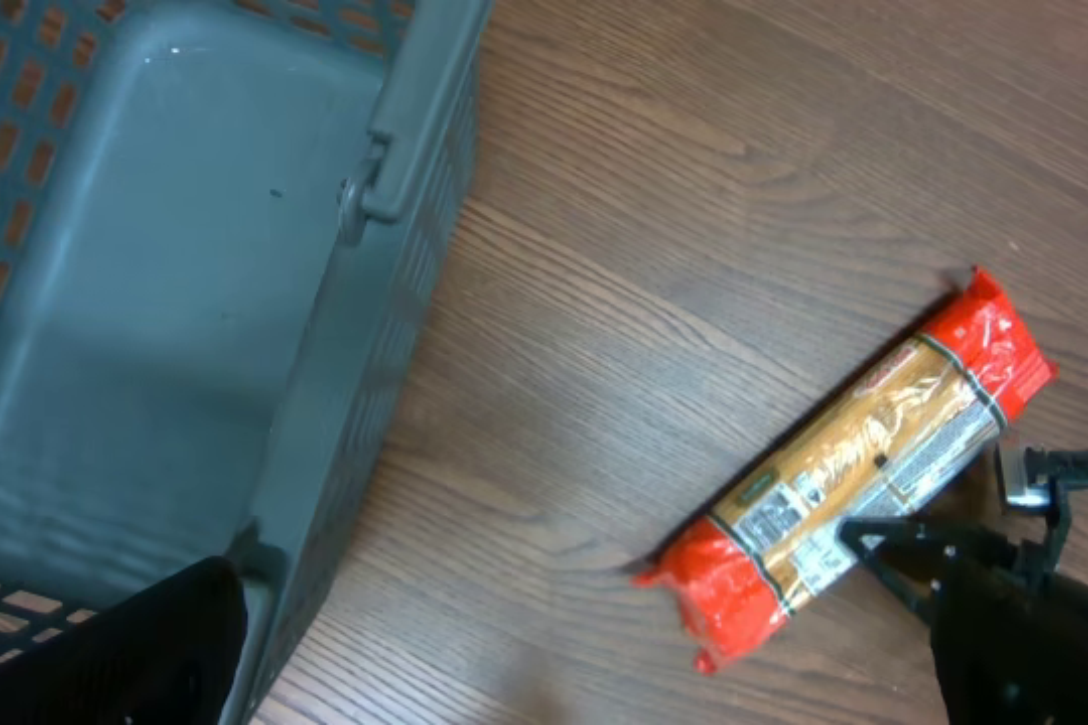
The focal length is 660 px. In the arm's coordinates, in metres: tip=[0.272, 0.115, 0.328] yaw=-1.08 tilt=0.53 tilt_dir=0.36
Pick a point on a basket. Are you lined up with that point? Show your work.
Basket: at (202, 154)
Going straight down, the gripper lands at: (537, 449)
Error right in the image ≈ -0.216 m
Error up in the image ≈ 0.186 m
Image right, in the arm's axes = (cos(yaw), sin(yaw)) = (cos(-1.08), sin(-1.08)) = (0.471, -0.882)
Image up, in the arm's axes = (-sin(yaw), cos(yaw)) = (0.882, 0.471)
Move = error right × image right + error up × image up = -0.216 × (0.471, -0.882) + 0.186 × (0.882, 0.471) = (0.062, 0.278) m
Goal = tip + move = (0.272, 0.115) + (0.062, 0.278) = (0.334, 0.393) m
Length of the move = √(0.062² + 0.278²) = 0.285 m
Lined up (within 0.02 m)? 0.285 ≥ 0.02, so no
